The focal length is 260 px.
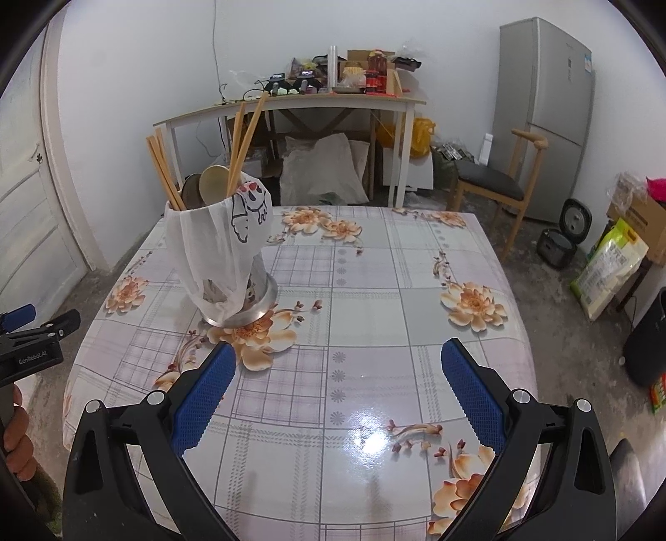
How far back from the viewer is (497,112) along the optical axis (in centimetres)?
152.0

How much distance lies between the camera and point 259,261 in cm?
31.9

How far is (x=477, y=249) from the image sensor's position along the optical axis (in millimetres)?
449

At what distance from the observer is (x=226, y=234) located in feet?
0.74

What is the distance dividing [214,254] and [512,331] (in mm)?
389

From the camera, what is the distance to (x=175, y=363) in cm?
25.7

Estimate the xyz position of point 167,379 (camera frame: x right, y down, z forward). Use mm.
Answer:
(-210, 128, 239)

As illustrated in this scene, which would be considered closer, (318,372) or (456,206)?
(318,372)

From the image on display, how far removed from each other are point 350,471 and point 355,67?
1.91m

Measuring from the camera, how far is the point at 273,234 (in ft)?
1.53

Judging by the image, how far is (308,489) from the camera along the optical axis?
165 millimetres

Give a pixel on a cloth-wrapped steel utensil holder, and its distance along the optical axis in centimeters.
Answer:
(227,257), 23.5 centimeters

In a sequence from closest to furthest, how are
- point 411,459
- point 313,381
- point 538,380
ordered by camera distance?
point 411,459 < point 313,381 < point 538,380

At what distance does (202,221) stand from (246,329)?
0.15m

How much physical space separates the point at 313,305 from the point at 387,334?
0.346 ft

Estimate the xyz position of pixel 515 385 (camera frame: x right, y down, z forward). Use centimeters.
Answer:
(21.2, 13.5, 23.6)

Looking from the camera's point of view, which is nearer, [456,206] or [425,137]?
[456,206]

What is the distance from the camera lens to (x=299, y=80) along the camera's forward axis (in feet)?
3.48
